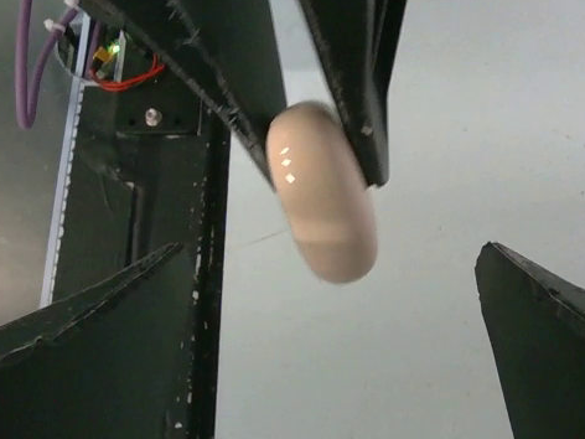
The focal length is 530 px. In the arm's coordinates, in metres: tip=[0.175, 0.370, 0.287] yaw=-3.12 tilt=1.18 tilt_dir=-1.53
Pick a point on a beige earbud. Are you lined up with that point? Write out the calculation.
Beige earbud: at (317, 177)
Where the gripper would land if lowered straight down: (333, 254)
Offset right in the image ≈ -0.004 m
Offset up in the image ≈ 0.018 m
Image right, in the arm's axes = (cos(yaw), sin(yaw)) = (cos(-3.12), sin(-3.12)) = (-1.000, -0.022)
Image up, in the arm's axes = (-sin(yaw), cos(yaw)) = (0.022, -1.000)
Move = offset right × image right + offset up × image up = -0.004 × (-1.000, -0.022) + 0.018 × (0.022, -1.000) = (0.004, -0.018) m
Goal = tip + move = (0.175, 0.370) + (0.004, -0.018) = (0.179, 0.352) m
Distance to move = √(0.004² + (-0.018)²) = 0.018 m
Lined up (within 0.02 m)? 0.018 < 0.02, so yes
